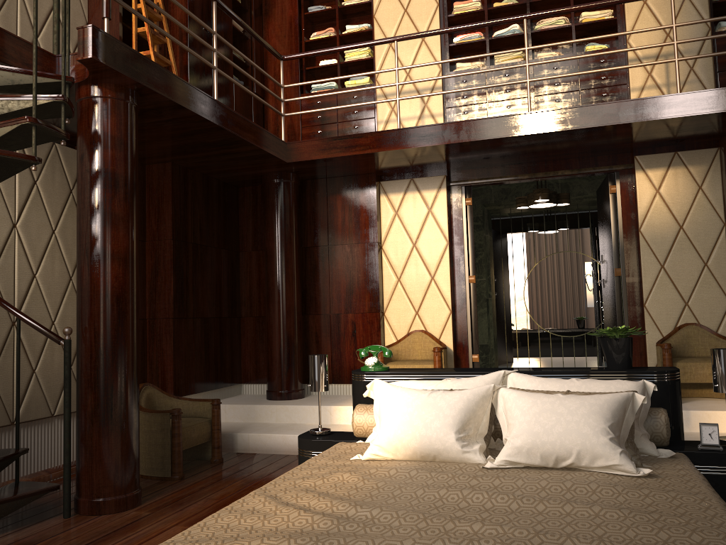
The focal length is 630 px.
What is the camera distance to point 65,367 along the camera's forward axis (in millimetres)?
3142

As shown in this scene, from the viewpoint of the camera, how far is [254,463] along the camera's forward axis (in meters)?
4.17

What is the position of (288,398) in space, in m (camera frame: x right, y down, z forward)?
(-0.62, 1.05, 5.23)

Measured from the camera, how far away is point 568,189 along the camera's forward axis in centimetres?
662

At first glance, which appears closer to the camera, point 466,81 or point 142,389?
point 142,389

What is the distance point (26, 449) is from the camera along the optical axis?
125 inches

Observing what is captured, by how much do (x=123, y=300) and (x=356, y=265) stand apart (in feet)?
8.33

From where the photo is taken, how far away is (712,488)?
6.42 ft

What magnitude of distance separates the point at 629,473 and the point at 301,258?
155 inches

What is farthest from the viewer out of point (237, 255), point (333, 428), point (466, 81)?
point (237, 255)

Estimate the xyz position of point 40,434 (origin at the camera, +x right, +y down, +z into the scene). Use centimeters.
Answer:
(-200, 100, 389)

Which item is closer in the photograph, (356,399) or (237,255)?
(356,399)

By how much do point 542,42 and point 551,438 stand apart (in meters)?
4.39

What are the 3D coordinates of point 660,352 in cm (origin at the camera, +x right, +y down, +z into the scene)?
(208, 56, 439)

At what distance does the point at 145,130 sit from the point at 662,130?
3568 millimetres

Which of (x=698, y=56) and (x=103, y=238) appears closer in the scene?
(x=103, y=238)

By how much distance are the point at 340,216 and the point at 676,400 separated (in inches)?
133

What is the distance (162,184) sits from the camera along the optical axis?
493cm

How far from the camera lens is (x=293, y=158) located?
5.04 m

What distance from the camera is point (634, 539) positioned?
4.99 feet

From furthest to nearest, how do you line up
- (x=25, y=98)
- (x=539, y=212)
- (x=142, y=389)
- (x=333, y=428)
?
(x=539, y=212)
(x=333, y=428)
(x=142, y=389)
(x=25, y=98)

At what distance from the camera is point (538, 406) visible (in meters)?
2.28

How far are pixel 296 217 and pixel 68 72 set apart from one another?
2511mm
